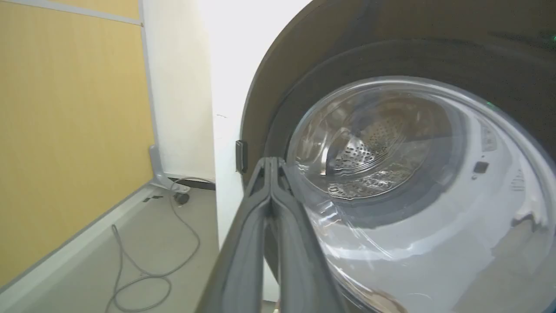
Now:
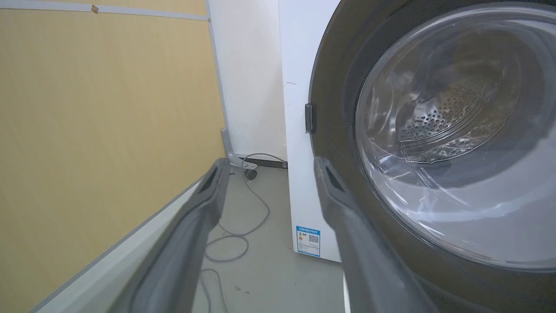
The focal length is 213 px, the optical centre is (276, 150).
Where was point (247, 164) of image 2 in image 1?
[179, 187]
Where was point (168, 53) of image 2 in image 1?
[83, 56]
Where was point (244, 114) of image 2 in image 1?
[178, 131]
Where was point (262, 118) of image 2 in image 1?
[198, 137]
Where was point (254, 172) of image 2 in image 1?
[186, 196]
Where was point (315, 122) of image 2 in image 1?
[246, 161]
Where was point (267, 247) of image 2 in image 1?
[193, 288]
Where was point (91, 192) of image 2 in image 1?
out of view
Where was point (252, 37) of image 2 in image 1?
[191, 51]
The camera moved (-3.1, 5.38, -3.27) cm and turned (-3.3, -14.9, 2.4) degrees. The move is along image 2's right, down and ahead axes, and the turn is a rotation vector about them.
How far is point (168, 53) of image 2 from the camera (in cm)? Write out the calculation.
Same point in image 1: (83, 56)
Lens distortion: too large to triangulate
Depth ≈ 79.9 cm
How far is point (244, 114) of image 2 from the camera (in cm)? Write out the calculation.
Same point in image 1: (178, 131)
Lens distortion: small
Without the rotation = (178, 131) rotated by (3.3, 14.9, -2.4) degrees = (238, 123)
Disparity in y = 123 − 114 = 9 px, too small to triangulate
Depth ≈ 115.8 cm
